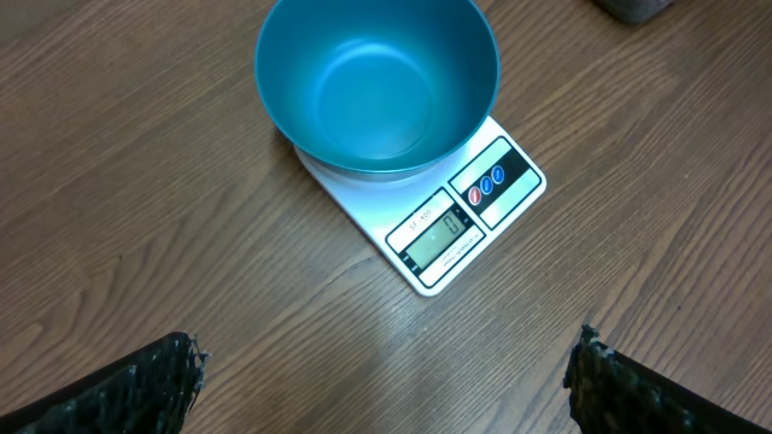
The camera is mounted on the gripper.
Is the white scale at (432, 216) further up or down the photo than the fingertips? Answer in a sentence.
The white scale at (432, 216) is further up in the photo.
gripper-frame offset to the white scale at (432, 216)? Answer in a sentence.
The gripper should go 1.5 inches to the right, 2.7 inches down and 8.7 inches forward.
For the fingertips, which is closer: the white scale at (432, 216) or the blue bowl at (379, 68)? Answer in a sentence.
Between the white scale and the blue bowl, the end effector is closest to the white scale.
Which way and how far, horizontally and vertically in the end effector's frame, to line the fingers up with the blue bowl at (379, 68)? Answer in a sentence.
Move the gripper 0.3 inches to the left and 1.6 inches up.
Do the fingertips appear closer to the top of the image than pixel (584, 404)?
Yes.
